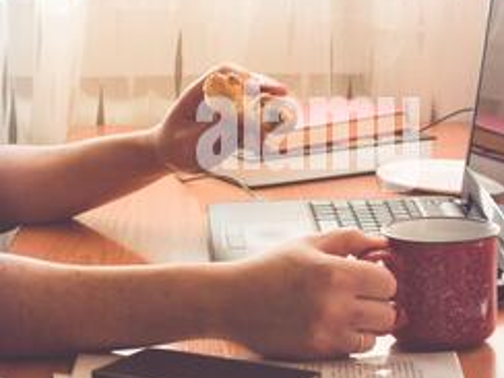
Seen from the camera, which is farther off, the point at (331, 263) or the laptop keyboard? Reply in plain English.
Looks like the laptop keyboard.
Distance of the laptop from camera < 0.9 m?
no
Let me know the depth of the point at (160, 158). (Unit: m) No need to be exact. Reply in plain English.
The point at (160, 158) sits about 2.2 m away.
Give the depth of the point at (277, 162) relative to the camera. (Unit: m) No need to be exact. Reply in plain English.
About 2.4 m from the camera.
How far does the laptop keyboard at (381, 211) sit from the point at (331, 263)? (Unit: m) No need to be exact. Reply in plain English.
My estimate is 0.4 m.
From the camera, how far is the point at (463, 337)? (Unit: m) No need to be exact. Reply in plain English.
1.7 m or so.
